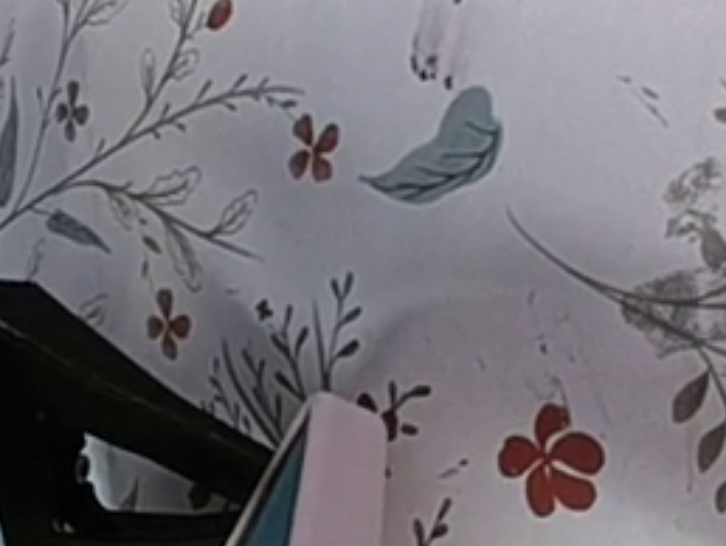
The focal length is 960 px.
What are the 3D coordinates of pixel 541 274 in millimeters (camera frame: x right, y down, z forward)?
(26, 0, 137)

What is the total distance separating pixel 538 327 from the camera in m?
0.14

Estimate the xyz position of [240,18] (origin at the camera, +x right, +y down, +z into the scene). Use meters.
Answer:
(-0.023, -0.049, 0.179)

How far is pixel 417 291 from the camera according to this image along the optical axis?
15.3cm

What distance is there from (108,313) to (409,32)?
0.10m

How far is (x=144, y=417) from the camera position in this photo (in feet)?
0.53

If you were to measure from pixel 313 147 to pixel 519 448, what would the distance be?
6.3 cm

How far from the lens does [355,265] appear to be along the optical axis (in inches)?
6.35

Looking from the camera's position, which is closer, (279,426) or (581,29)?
(581,29)

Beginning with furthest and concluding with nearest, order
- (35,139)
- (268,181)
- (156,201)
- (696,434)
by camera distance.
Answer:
(35,139) → (156,201) → (268,181) → (696,434)

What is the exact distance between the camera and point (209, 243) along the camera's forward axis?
187 millimetres

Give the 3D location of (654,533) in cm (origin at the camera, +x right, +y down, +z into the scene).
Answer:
(4.1, 3.5, 12.5)

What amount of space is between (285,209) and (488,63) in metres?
0.05

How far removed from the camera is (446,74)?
0.15 metres

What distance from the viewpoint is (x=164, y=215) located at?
197 millimetres

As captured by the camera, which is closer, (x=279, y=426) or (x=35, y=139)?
(x=279, y=426)

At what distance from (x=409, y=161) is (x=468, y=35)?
2.2 cm

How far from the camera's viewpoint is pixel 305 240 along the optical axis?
6.65 inches

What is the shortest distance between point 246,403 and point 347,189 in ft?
0.16

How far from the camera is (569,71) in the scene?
0.435 feet

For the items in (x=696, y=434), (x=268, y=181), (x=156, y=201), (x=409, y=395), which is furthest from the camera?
(x=156, y=201)

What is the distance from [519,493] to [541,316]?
2.7 cm

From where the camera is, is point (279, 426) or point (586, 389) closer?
point (586, 389)
